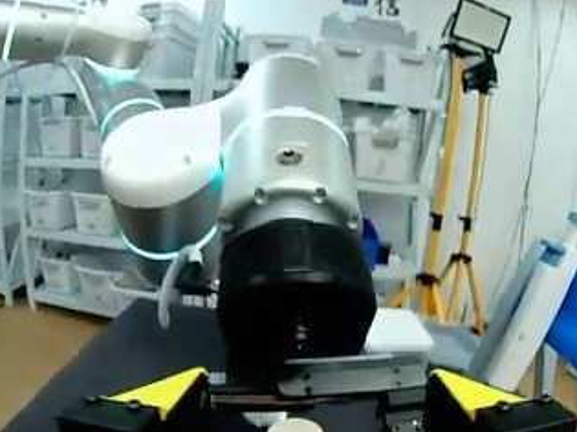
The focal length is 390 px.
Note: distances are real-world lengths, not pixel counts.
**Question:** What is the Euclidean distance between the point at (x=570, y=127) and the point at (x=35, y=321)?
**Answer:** ~3.78 m

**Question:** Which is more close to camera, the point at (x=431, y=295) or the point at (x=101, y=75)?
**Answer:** The point at (x=101, y=75), it seems.

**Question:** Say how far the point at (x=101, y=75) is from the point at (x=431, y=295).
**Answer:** The distance is about 1.63 m.

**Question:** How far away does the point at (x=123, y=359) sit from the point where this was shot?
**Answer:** Close to 0.53 m.

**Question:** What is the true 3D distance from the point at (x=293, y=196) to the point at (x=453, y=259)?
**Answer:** My estimate is 1.91 m.

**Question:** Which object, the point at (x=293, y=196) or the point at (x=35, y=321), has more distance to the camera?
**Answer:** The point at (x=35, y=321) is further.

